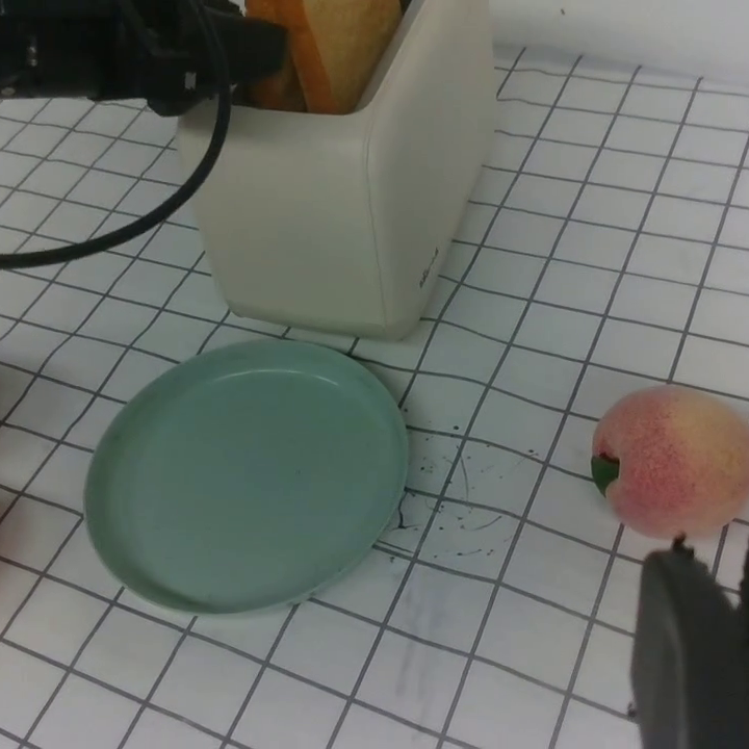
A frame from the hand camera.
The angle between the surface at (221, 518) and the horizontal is 1 degree.
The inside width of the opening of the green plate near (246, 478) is 17.2 cm.
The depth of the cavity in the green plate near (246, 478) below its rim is 1.2 cm.
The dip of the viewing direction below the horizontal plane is 49 degrees.
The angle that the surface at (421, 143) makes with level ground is 89 degrees.
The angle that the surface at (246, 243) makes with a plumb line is 1 degree.
